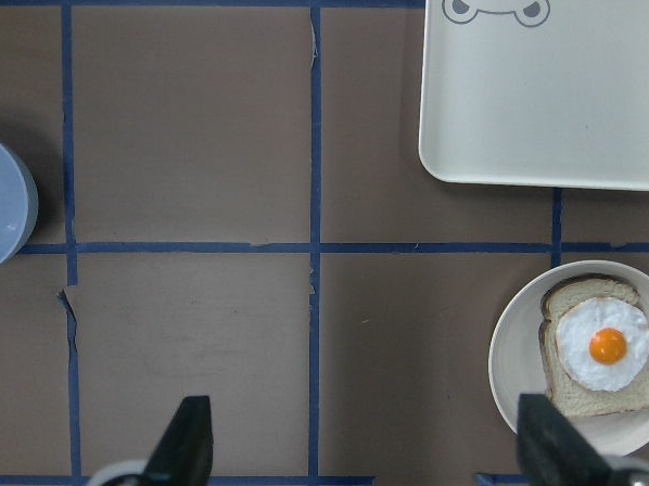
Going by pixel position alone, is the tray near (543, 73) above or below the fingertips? above
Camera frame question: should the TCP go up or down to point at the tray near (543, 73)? up
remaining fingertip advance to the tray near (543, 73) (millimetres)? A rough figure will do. 351
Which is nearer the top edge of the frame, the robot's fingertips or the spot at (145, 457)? the robot's fingertips
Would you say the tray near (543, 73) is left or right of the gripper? right
